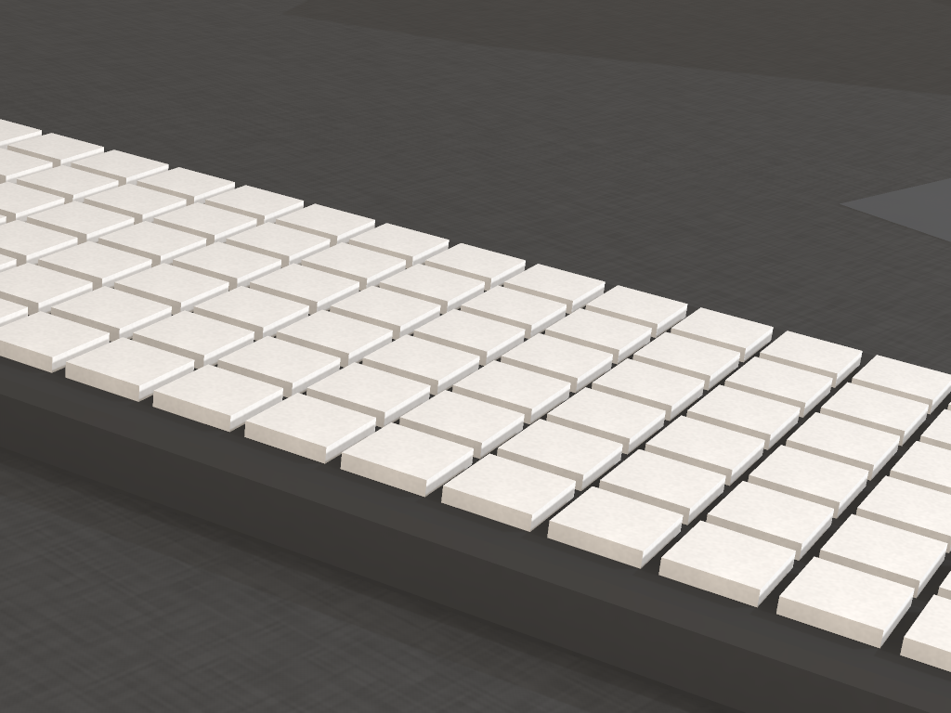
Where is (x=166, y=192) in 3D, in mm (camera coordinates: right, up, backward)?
(-70, 37, -438)

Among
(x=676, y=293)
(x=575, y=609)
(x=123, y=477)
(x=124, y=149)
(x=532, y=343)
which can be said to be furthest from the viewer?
(x=124, y=149)

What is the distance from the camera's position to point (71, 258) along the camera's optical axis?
38.8cm

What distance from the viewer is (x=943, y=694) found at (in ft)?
0.883

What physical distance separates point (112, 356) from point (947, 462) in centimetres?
14.8

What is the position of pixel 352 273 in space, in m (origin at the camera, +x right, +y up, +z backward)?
(-0.025, 0.017, -0.398)

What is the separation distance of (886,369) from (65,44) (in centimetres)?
34.5

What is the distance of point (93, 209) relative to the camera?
1.374 ft

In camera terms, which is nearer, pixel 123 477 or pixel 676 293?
pixel 123 477

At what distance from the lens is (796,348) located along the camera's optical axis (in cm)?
38.4

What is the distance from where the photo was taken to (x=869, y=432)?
1.141 feet

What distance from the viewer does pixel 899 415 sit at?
357 millimetres

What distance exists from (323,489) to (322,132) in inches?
10.50

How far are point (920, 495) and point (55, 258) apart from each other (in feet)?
0.579

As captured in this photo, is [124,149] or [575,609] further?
[124,149]

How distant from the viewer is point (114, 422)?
32.6 centimetres

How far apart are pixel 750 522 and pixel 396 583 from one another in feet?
0.188

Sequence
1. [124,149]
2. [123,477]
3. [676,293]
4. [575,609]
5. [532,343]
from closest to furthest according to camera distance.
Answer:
[575,609]
[123,477]
[532,343]
[676,293]
[124,149]

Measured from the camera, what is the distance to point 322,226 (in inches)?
16.73

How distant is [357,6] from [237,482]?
0.444m

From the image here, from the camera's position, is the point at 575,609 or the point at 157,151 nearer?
the point at 575,609

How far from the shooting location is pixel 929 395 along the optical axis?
36.8cm

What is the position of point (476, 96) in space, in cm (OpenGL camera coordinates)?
(0.0, 8.4, -62.1)
